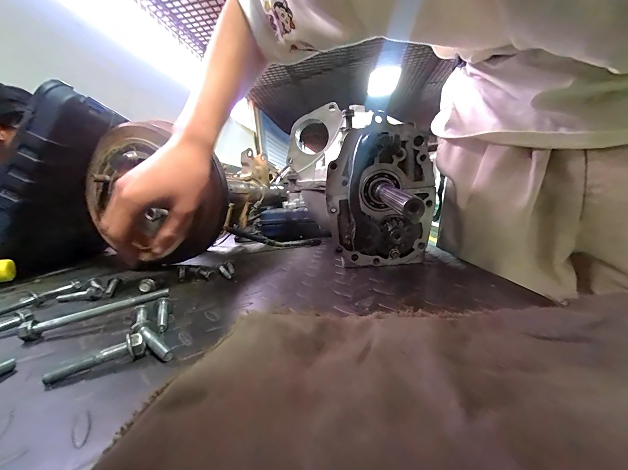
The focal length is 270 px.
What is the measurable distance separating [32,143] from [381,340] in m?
0.491

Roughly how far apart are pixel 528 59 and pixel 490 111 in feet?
0.213

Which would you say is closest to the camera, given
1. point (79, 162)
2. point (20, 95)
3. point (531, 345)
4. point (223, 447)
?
point (223, 447)

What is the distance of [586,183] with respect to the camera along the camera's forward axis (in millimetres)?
329

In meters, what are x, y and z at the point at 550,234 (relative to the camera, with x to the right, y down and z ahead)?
(0.327, -0.001, 0.373)

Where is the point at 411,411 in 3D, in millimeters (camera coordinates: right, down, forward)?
(37, 67, 102)

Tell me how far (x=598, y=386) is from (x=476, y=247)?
0.296 metres

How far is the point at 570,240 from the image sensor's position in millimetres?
360

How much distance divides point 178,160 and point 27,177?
248mm

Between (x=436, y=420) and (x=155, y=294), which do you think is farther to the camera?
(x=155, y=294)

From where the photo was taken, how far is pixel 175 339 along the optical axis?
0.199 metres

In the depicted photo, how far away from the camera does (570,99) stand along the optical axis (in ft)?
1.072

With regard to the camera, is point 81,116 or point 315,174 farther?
point 315,174

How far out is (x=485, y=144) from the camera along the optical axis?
0.384m

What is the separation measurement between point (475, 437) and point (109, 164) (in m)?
0.530

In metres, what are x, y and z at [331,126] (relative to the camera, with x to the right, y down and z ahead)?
(0.034, -0.212, 0.530)

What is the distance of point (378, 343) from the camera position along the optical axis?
14.7 cm

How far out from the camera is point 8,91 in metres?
1.070

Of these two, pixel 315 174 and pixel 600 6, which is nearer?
pixel 600 6

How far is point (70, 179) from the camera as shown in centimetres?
44.2

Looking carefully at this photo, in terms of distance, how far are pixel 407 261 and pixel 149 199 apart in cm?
31.4

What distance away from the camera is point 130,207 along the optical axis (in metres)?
0.272

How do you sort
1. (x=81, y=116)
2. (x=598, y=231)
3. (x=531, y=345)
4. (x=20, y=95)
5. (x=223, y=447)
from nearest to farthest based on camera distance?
(x=223, y=447), (x=531, y=345), (x=598, y=231), (x=81, y=116), (x=20, y=95)
